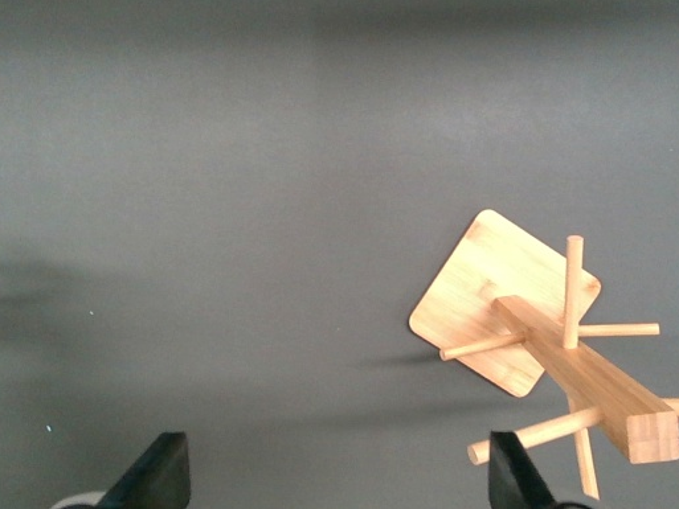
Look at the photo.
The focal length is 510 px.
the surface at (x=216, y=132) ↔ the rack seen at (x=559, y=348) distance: 43.0 cm
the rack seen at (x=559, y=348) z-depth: 35.9 cm
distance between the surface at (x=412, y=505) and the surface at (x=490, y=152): 42.4 cm
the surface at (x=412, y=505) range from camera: 59.9 cm
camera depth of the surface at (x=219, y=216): 59.8 cm
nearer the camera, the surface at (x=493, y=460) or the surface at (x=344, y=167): the surface at (x=493, y=460)
